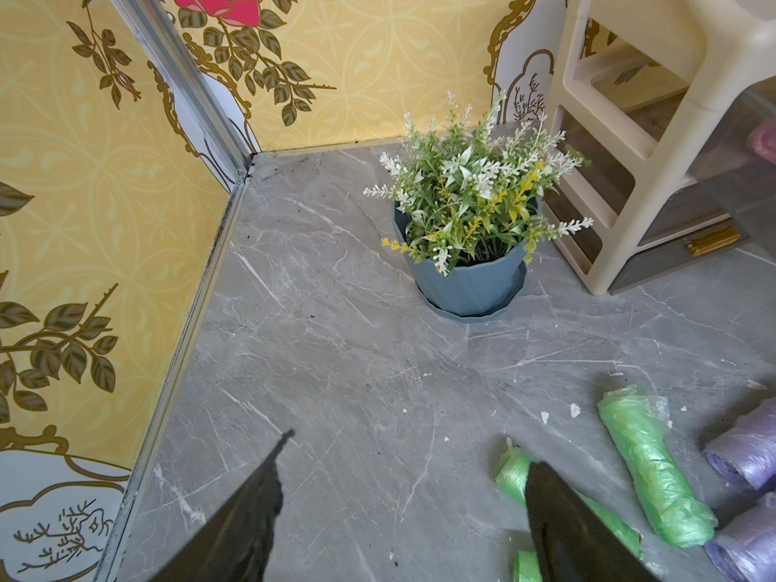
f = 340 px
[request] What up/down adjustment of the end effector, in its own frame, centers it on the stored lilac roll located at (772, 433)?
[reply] Go 0.128 m down.
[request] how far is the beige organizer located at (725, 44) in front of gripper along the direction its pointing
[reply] 0.151 m along the approach axis.
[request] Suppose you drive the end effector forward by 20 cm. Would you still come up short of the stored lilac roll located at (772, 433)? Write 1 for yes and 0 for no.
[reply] 0
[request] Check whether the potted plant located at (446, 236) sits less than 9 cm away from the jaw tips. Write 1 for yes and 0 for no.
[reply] 0
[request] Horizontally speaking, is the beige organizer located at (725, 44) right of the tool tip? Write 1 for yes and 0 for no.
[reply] 1
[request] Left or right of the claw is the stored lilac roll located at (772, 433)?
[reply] Pretty sure it's right.
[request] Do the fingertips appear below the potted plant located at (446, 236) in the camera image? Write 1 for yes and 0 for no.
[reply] 1.
